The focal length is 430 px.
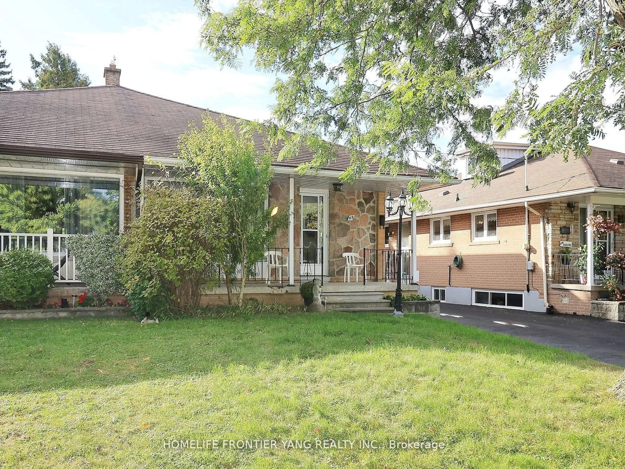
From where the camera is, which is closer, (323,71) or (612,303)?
(323,71)

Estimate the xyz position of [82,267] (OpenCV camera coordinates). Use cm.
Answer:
(-445, 64, 825)

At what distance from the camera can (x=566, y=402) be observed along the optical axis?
4.39 meters

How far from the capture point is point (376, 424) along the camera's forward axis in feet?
12.4

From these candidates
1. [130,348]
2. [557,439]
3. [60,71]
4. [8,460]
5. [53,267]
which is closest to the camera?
[8,460]

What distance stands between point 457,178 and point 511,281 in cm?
826

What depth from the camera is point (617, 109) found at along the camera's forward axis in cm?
428

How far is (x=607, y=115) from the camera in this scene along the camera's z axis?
4.25 m

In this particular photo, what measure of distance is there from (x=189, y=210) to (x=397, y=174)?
4.22m

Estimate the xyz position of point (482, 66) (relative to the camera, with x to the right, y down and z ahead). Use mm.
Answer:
(2256, -2220, 5762)

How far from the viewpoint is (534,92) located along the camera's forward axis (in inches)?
202

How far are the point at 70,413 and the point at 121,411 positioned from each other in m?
0.43

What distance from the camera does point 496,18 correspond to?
7114 millimetres

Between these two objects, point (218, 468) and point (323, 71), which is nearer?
point (218, 468)

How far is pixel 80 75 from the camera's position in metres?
31.2

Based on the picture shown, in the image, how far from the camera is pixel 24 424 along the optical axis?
357 centimetres

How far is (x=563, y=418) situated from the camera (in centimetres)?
403

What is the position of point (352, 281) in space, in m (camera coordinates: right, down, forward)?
(1.06, 1.27, 11.58)

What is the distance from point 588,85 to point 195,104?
12664 mm

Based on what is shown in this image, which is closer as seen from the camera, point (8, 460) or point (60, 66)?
point (8, 460)

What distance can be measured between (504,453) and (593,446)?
0.79 meters

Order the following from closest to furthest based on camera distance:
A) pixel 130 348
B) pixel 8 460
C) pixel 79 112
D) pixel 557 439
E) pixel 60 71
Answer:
pixel 8 460 < pixel 557 439 < pixel 130 348 < pixel 79 112 < pixel 60 71

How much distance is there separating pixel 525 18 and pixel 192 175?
6.13 meters
